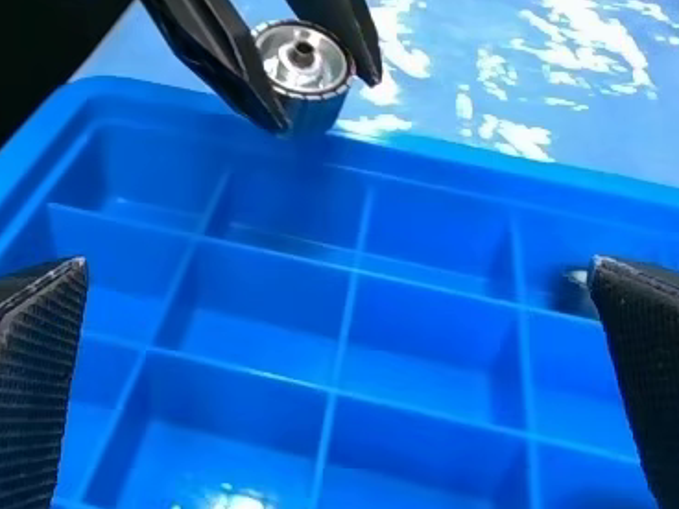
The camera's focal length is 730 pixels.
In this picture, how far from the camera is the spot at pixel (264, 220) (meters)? 0.272
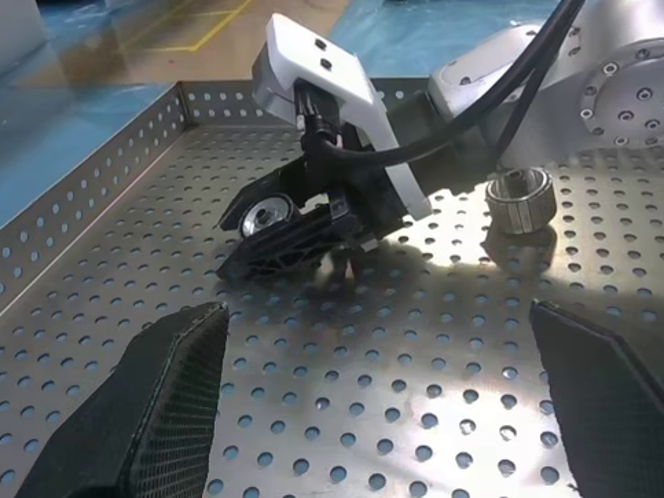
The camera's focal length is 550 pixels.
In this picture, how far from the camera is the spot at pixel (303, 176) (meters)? 0.290
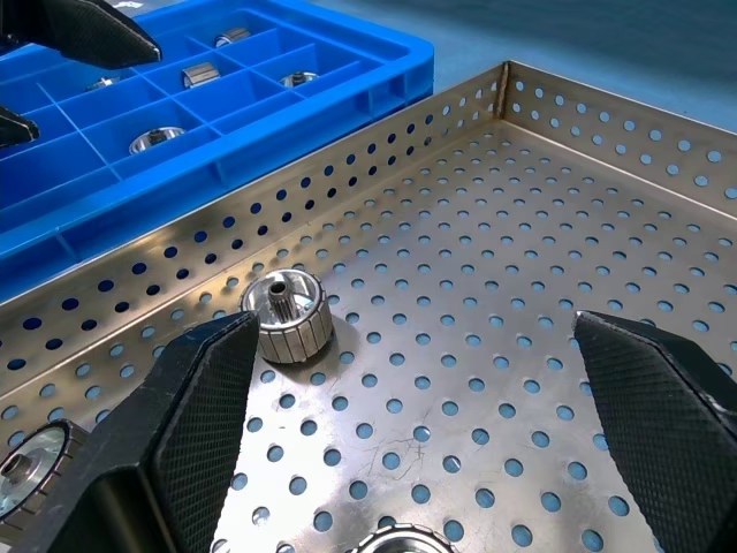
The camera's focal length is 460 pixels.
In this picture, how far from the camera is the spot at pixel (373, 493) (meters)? 0.156
